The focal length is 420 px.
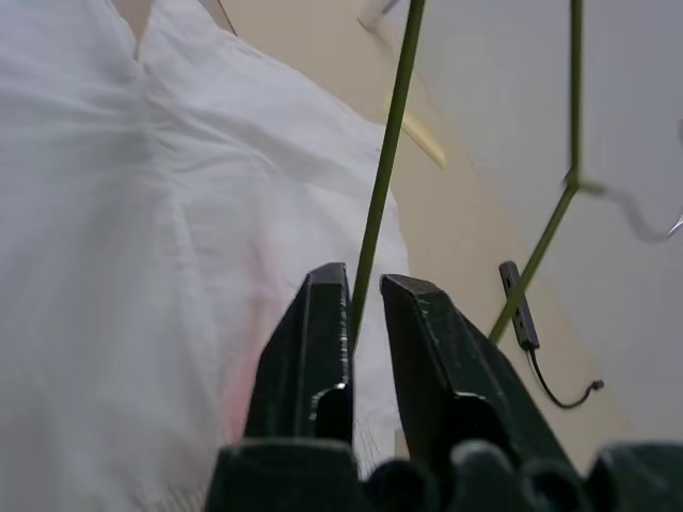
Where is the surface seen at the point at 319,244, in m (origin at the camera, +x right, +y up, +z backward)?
(-0.013, 0.008, -0.317)

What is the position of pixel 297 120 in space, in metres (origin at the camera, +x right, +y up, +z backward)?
(-0.035, 0.120, -0.374)

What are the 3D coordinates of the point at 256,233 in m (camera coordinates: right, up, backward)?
(-0.053, 0.015, -0.282)

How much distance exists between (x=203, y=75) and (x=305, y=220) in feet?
0.45

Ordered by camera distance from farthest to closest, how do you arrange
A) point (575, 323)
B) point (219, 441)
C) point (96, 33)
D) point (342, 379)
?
point (575, 323) → point (96, 33) → point (219, 441) → point (342, 379)

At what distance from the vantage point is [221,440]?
197 mm

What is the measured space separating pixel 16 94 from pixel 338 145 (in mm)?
248

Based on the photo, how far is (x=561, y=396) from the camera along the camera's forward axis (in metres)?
0.52

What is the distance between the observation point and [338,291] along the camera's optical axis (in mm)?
80

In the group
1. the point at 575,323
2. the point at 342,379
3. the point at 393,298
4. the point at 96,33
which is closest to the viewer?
the point at 342,379

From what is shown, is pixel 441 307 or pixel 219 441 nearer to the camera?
pixel 441 307

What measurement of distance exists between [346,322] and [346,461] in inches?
0.99

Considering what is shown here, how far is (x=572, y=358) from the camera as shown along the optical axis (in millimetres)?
585

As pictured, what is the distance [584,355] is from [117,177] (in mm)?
641

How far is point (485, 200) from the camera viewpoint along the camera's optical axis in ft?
2.15

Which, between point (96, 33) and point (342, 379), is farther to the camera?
point (96, 33)

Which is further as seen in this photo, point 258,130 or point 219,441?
point 258,130

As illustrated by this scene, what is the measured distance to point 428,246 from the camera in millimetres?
447

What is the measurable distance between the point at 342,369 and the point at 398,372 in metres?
0.02

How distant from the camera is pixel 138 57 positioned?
28.6 centimetres

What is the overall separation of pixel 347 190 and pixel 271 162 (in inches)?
3.04

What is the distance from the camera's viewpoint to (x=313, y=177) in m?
0.35

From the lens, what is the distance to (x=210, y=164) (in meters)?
0.28
